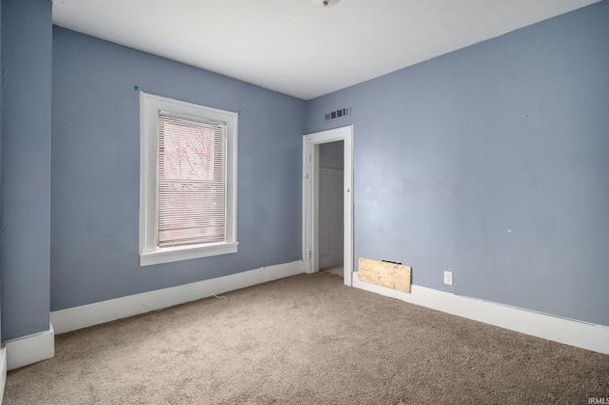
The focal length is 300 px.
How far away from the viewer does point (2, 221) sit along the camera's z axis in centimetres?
208

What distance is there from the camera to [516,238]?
274cm

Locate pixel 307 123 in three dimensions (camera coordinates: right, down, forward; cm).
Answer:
(4, -126, 478)

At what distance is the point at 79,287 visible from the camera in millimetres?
2765

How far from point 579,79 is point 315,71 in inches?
99.2

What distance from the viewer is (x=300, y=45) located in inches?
119

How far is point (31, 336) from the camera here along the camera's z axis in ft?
7.21

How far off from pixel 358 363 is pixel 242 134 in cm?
302

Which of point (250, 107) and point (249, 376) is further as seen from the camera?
point (250, 107)

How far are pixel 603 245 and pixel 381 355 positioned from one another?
1.93 m

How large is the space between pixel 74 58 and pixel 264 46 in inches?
69.2

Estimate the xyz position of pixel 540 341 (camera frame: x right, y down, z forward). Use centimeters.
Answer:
(197, 116, 250)

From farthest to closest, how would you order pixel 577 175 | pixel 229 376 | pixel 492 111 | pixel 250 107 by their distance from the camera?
pixel 250 107
pixel 492 111
pixel 577 175
pixel 229 376

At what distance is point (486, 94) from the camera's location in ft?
9.57

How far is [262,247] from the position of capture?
4.25 metres

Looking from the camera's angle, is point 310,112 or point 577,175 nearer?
point 577,175

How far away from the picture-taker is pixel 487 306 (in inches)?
114

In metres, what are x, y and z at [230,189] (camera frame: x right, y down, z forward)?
(-0.97, -0.17, 3.88)

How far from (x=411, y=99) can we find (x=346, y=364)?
2.90 meters

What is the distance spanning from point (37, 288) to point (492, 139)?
13.4ft

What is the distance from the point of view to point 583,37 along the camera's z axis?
2.42 m

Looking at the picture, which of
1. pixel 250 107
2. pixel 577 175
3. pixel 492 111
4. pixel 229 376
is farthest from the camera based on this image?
pixel 250 107

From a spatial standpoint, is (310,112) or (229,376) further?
(310,112)
